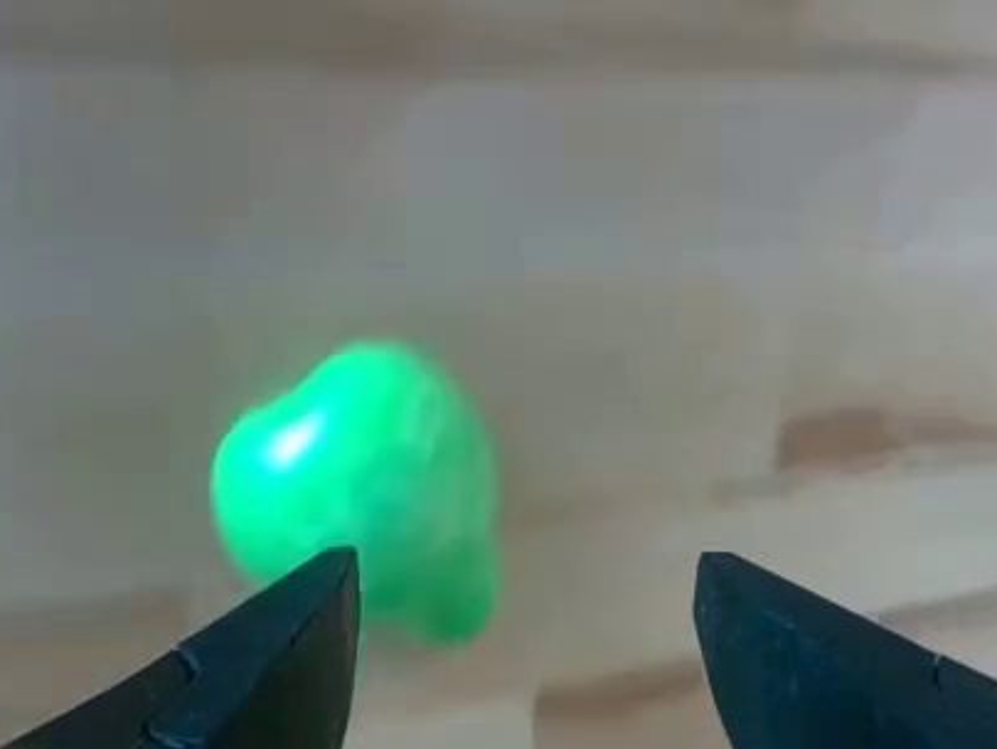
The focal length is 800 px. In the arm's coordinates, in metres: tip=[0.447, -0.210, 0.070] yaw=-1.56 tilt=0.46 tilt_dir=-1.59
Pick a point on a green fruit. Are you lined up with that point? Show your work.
Green fruit: at (355, 464)
Where the gripper would land: (438, 513)
Gap right in the image: about -0.013 m
Gap up in the image: about 0.010 m
Image right, in the arm's axes = (cos(yaw), sin(yaw)) = (cos(-1.56), sin(-1.56)) = (0.011, -1.000)
Image up, in the arm's axes = (-sin(yaw), cos(yaw)) = (1.000, 0.011)
Move = gap right * image right + gap up * image up = -0.013 * (0.011, -1.000) + 0.010 * (1.000, 0.011) = (0.010, 0.013) m
Goal = tip + move = (0.447, -0.210) + (0.010, 0.013) = (0.457, -0.197) m
Length of the move = sqrt(0.010^2 + 0.013^2) = 0.016 m
Lined up (within 0.02 m)? 0.016 < 0.02, so yes
